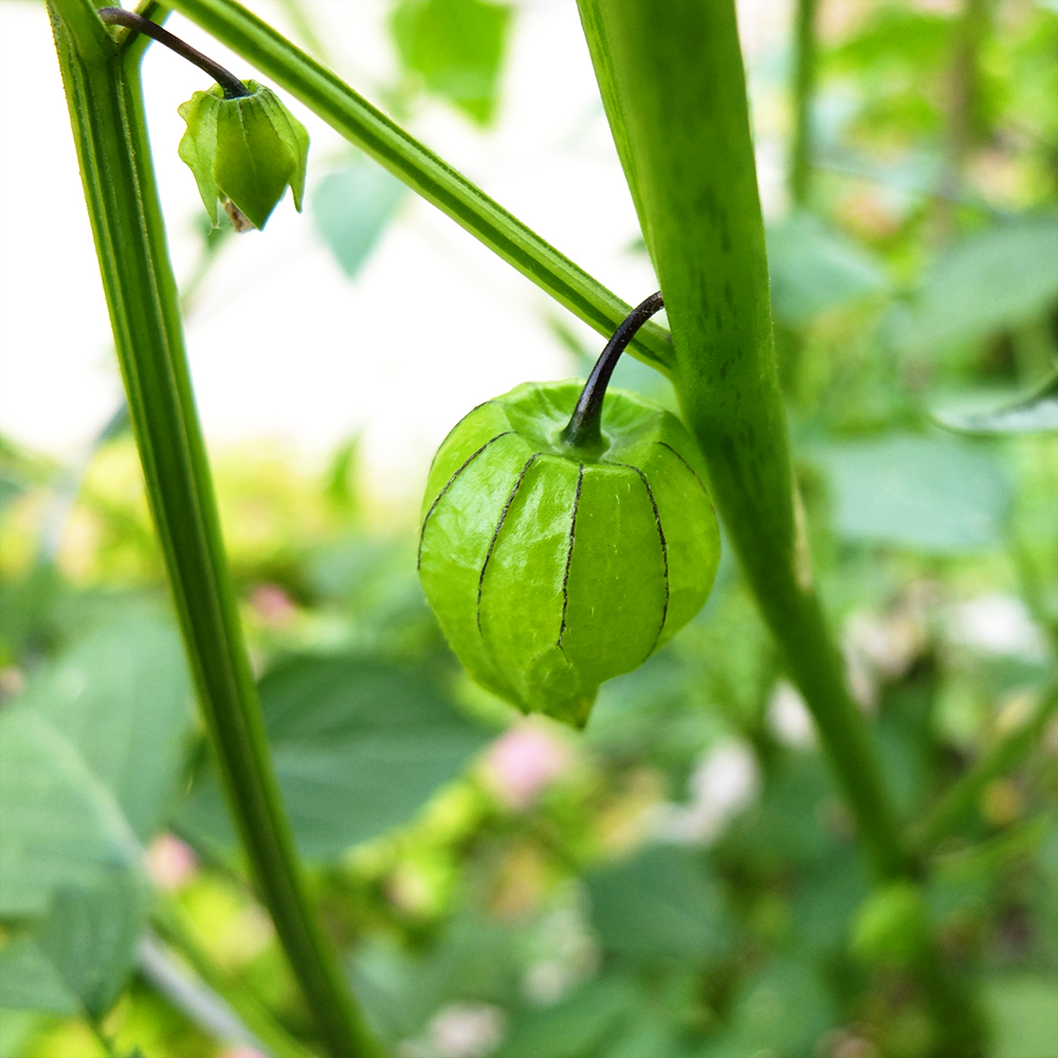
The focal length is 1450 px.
To grasp the seed pod shape located at 565,543, what opening width is needed?
2.2 centimeters

longest dimension the dark brown stem located at 602,375
1.3 centimeters

Please compute the straight-line distance between the out-of-focus leaf located at 348,750 and the dark brown stem located at 602,375.
9.3 centimeters

